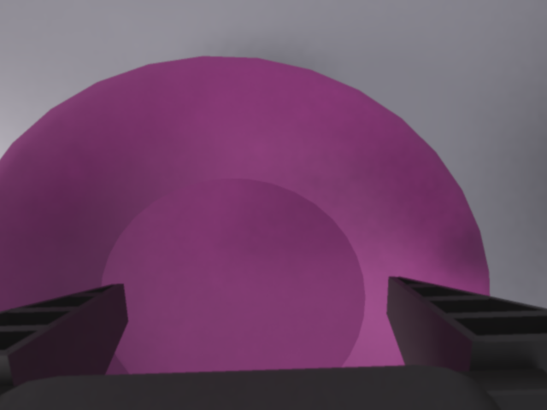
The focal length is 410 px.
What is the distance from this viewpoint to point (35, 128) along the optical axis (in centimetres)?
11.3

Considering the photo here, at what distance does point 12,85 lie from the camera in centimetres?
13.2

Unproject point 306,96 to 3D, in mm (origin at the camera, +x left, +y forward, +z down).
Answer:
(-9, 116, -31)

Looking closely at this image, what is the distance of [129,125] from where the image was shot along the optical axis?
120mm

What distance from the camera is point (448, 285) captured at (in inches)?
5.27

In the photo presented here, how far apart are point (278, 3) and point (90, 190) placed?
3.25 inches

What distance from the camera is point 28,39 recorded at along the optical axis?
12.9 centimetres

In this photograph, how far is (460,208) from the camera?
0.122 meters

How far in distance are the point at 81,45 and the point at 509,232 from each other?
0.160m

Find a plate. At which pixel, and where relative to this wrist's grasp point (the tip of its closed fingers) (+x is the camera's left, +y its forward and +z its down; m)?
(221, 217), offset (0.013, 0.018, -0.024)

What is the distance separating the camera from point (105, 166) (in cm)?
12.6

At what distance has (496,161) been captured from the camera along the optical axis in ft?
0.467

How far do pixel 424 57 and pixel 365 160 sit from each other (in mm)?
41

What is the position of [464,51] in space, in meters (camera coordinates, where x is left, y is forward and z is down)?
(-0.063, 0.133, -0.051)

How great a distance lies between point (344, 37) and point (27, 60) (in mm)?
100
